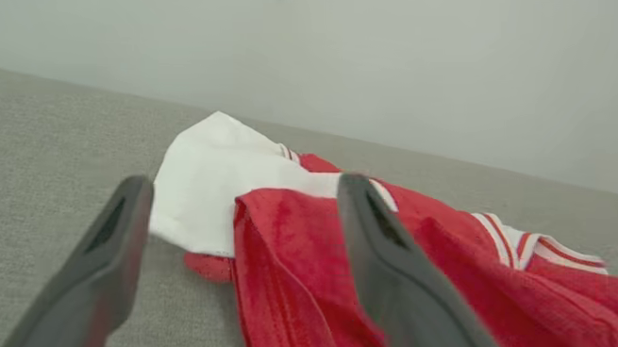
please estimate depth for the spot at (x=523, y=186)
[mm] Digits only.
521
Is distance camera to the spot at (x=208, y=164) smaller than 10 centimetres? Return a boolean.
false
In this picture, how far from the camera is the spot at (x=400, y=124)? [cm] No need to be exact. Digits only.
74
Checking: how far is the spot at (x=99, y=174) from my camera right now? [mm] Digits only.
275
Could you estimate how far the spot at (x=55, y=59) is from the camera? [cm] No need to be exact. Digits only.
56
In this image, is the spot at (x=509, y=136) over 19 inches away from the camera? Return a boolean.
true
